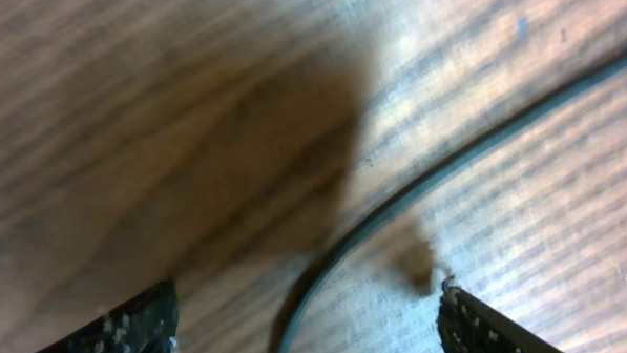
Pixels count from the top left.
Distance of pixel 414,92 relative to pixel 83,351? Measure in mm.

About 86mm apart.

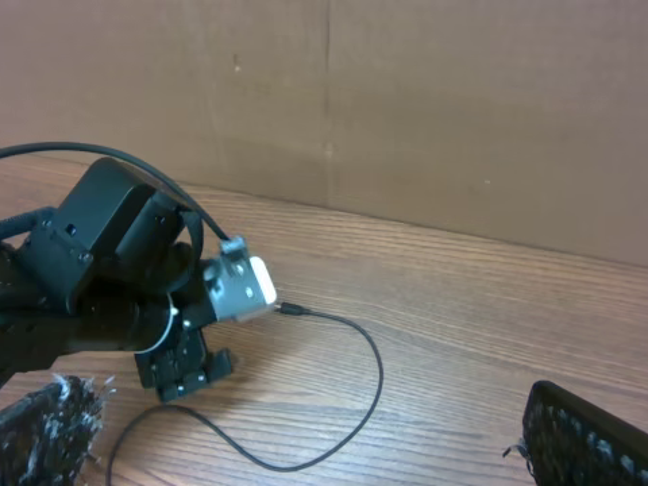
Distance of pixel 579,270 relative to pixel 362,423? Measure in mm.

About 348mm apart.

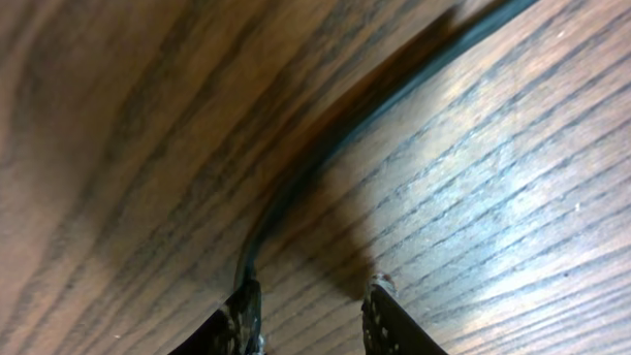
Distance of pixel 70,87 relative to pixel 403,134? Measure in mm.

About 72mm apart.

